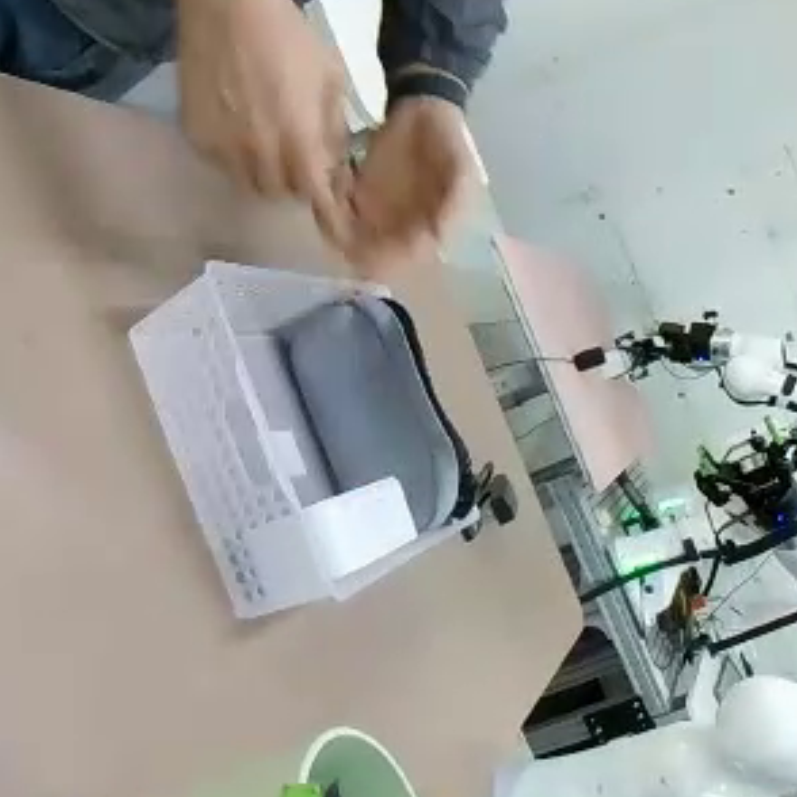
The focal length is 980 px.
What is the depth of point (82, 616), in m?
0.45
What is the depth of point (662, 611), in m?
2.31
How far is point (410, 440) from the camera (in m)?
0.73
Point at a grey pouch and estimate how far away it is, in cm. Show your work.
Position in the image: (356, 359)
Edges: (333, 305), (426, 530)
Size in pixels = sqrt((426 - 333)^2 + (530 - 305)^2) = 243 px
Physical size: about 18.6 cm
Depth = focal length * physical size / size in pixels = 980 * 18.6 / 243 = 75.0 cm
